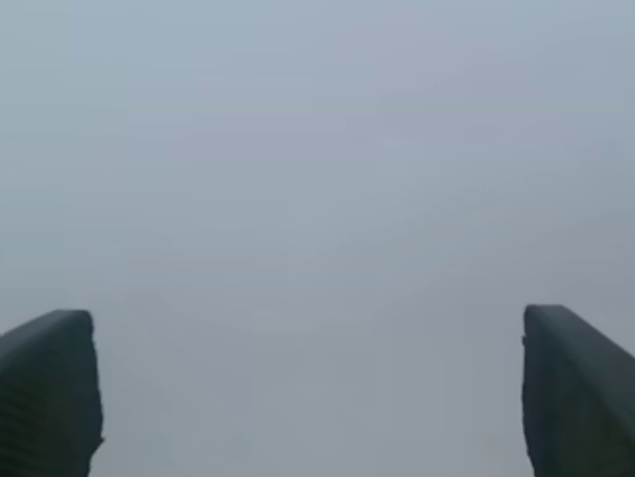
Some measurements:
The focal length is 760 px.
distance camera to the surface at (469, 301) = 384 mm
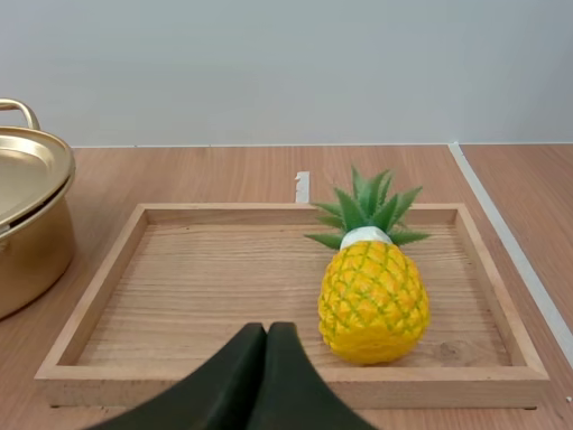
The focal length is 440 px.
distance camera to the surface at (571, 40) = 396 mm
